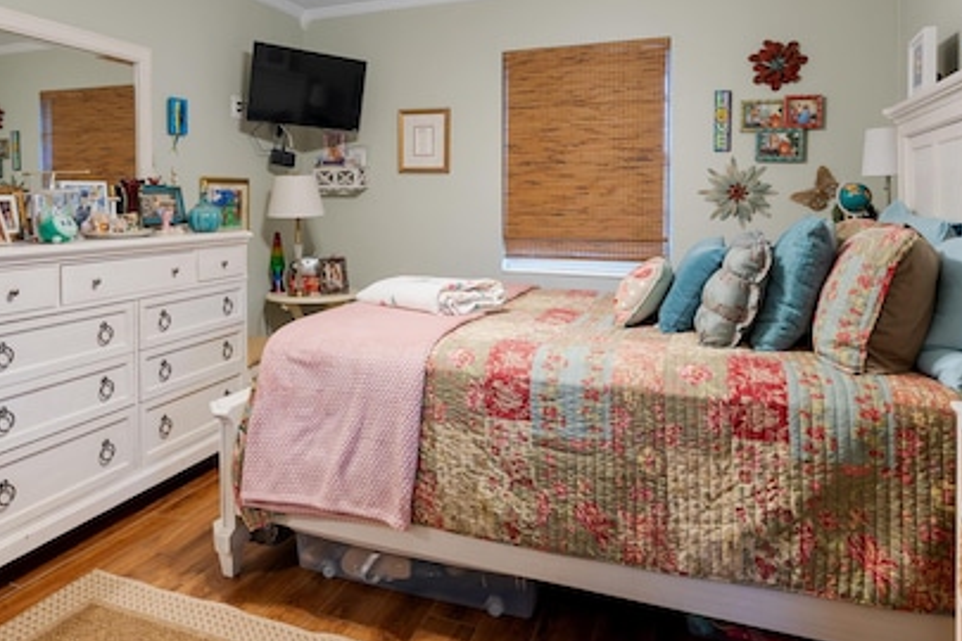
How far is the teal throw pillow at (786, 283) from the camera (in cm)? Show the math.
Edge pixels: (815, 216), (770, 352)
Actual span ≈ 40.2 cm
Span in pixels = √((815 - 770)² + (352 - 216)²) = 143 px
Focal length ≈ 670 px
Depth = focal length · actual span / span in pixels = 670 · 40.2 / 143 = 188.3 cm
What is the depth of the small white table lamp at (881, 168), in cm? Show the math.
Edge pixels: (888, 126), (888, 203)
Actual span ≈ 34.0 cm
Span in pixels = 203 - 126 = 77 px
Depth = focal length · actual span / span in pixels = 670 · 34.0 / 77 = 295.8 cm
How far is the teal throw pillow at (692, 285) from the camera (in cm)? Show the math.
Edge pixels: (713, 237), (670, 333)
Actual span ≈ 34.0 cm
Span in pixels = √((713 - 670)² + (333 - 237)²) = 105 px
Depth = focal length · actual span / span in pixels = 670 · 34.0 / 105 = 217.0 cm
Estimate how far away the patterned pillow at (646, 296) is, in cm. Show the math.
Edge pixels: (658, 256), (624, 327)
Actual span ≈ 27.7 cm
Span in pixels = √((658 - 624)² + (327 - 256)²) = 79 px
Depth = focal length · actual span / span in pixels = 670 · 27.7 / 79 = 234.9 cm
